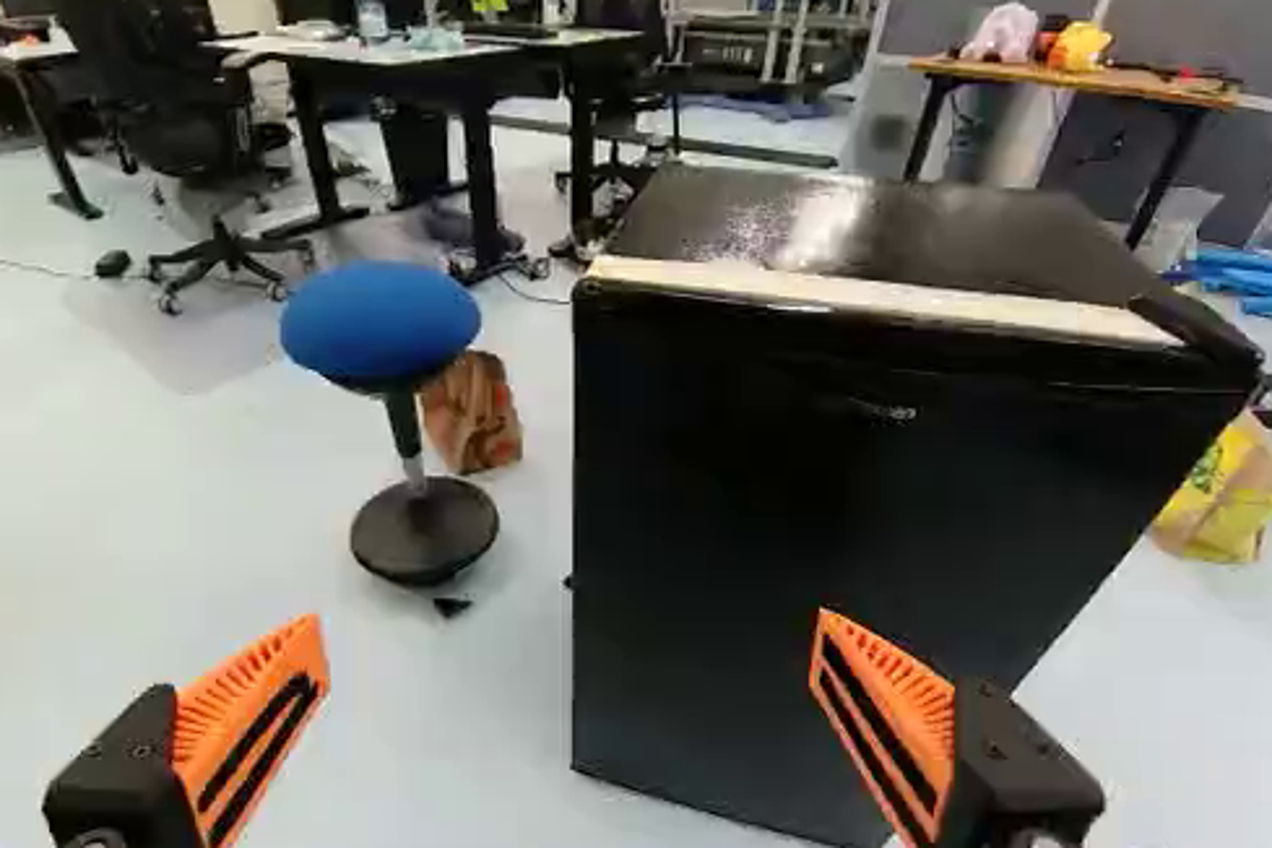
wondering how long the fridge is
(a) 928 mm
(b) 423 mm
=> (a)
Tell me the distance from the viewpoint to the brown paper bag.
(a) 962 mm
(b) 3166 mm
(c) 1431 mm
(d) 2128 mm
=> (c)
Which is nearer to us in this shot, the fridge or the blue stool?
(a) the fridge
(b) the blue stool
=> (a)
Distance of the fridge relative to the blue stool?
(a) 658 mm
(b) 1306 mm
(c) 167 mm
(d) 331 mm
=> (a)
